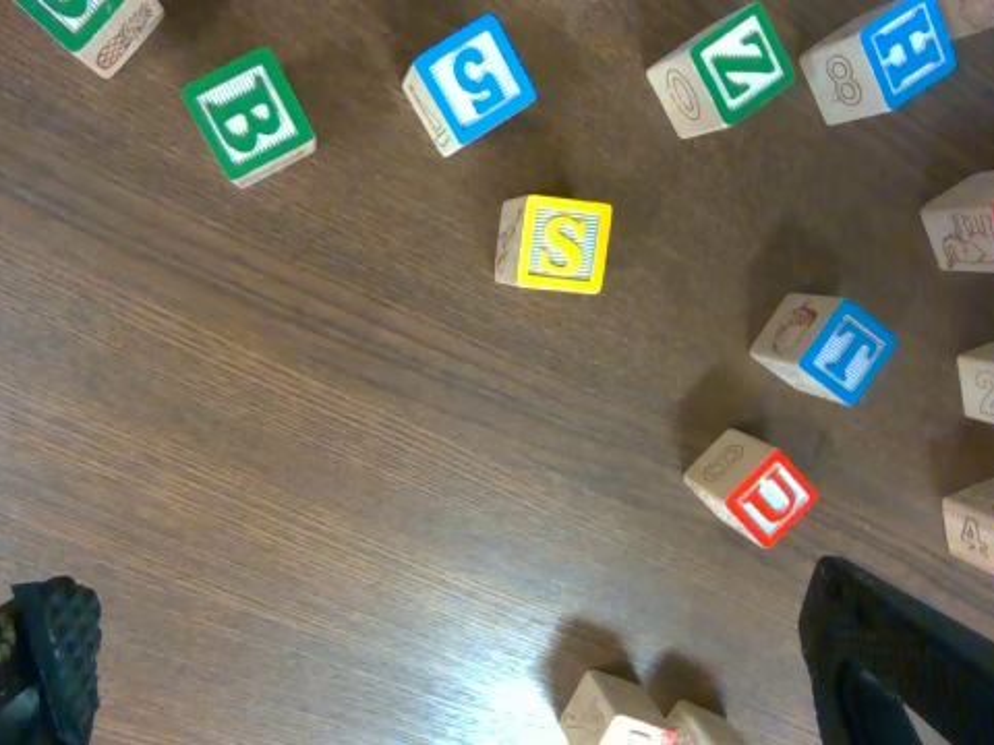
- If image x increased to the left instead, would the x of the block at (466, 85) minus the x of the cube at (725, 73) be negative or positive?
Options: negative | positive
- positive
- If I push the cube at (725, 73) from its right side, will it move toward the centre or away from the centre of the photo?
Options: toward the centre | away from the centre
- toward the centre
